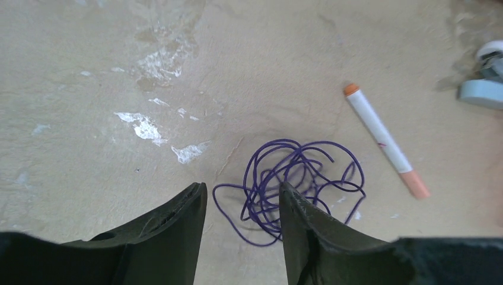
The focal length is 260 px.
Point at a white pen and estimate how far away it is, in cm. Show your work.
Pixel: (382, 139)
Opposite edges: (347, 85), (423, 198)
Span in pixels = √((423 - 347)² + (198 - 85)²) = 136 px
Physical span ≈ 12.3 cm
Depth = focal length × physical span / span in pixels = 260 × 12.3 / 136 = 23.5 cm
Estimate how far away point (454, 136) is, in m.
0.243
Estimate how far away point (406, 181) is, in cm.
22.8
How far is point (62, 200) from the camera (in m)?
0.187
